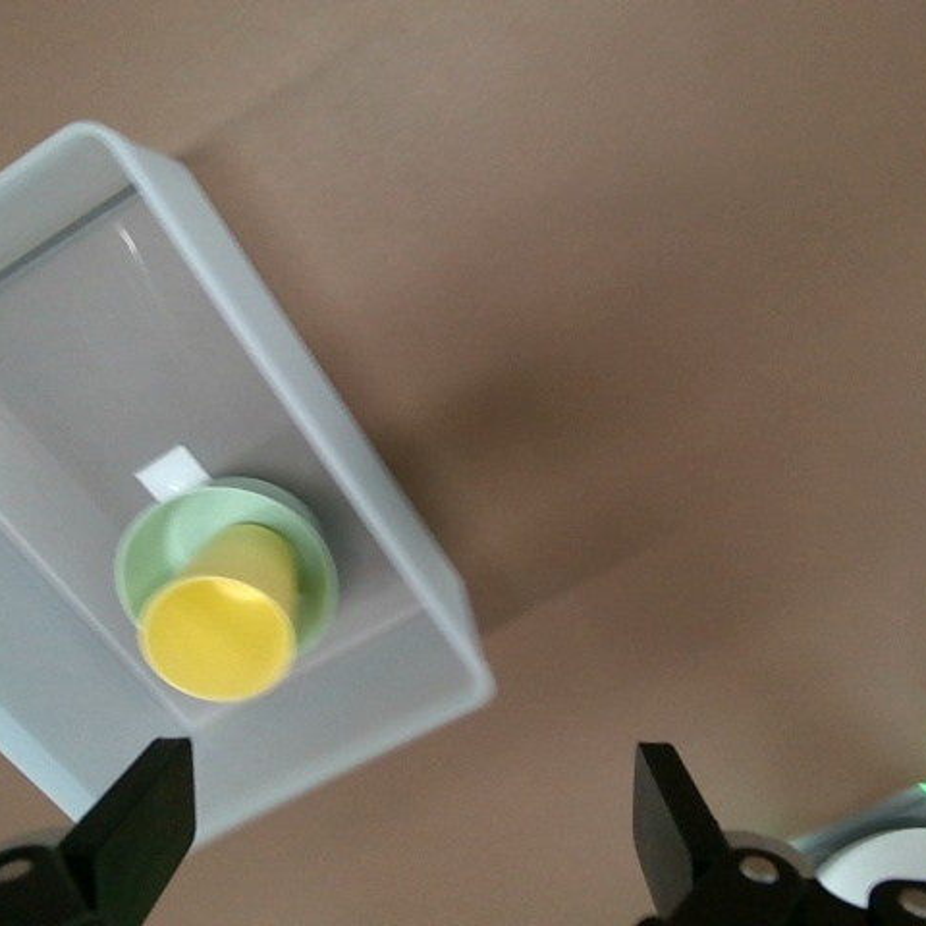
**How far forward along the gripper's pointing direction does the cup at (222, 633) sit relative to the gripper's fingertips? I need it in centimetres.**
21.8cm

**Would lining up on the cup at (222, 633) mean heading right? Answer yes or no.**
no

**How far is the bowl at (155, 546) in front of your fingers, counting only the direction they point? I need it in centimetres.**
28.3cm

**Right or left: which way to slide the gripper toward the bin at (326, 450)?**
left

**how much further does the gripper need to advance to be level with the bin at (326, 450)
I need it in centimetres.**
17.7cm

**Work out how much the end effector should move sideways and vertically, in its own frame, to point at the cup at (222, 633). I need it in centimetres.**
11.5cm to the left, 4.1cm down

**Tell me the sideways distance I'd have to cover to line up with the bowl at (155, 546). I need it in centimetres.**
17.6cm to the left

